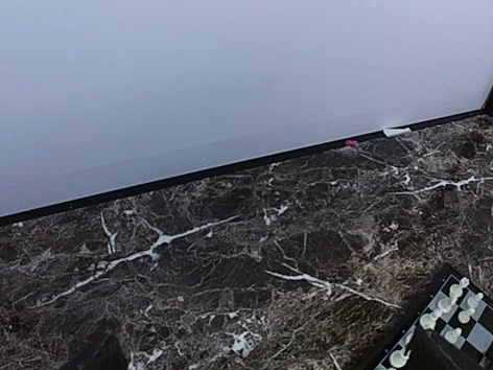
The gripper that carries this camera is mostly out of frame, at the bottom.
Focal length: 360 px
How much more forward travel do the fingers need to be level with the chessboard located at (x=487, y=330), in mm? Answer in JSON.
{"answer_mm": 169}
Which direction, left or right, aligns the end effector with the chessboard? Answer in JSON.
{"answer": "right"}
